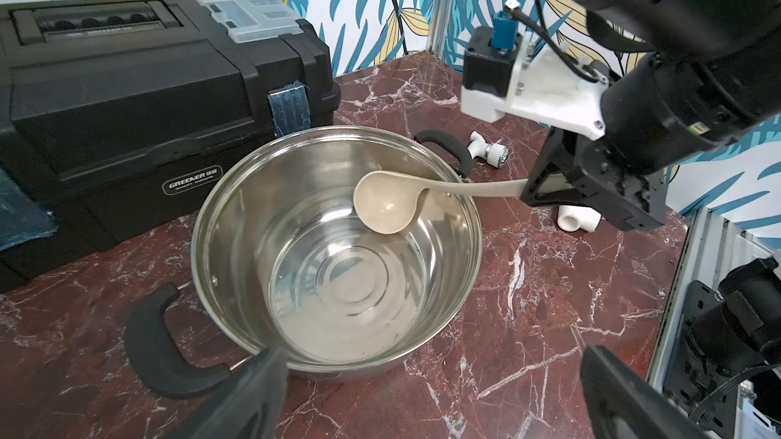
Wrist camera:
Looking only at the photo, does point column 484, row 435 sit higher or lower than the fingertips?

Point column 484, row 435 is lower in the photo.

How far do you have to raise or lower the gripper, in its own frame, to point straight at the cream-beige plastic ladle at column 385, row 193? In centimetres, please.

You'd move 10.8 cm down.

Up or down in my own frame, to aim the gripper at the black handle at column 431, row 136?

In the gripper frame, pointing straight at the black handle at column 431, row 136 requires the gripper to move down.

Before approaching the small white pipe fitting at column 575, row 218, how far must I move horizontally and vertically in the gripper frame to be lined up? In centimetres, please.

It's 22.5 cm to the right and 17.6 cm down.

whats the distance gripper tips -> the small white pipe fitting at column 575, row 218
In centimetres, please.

44.8 cm.

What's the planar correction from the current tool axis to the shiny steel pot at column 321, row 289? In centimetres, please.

The alignment correction needed for the shiny steel pot at column 321, row 289 in the gripper's own frame is 13.2 cm to the left and 18.3 cm down.

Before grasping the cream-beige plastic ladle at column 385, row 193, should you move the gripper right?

Nope.

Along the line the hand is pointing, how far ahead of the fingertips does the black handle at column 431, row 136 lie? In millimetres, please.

318 mm ahead.

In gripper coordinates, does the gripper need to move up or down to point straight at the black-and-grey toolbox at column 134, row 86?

For pointing at the black-and-grey toolbox at column 134, row 86, the required vertical shift in the tool frame is up.

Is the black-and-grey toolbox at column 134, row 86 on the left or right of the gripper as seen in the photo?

Easy: left.

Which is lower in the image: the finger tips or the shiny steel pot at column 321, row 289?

The finger tips are lower in the image.

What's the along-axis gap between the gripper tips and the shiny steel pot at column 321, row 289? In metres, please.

0.212 m.

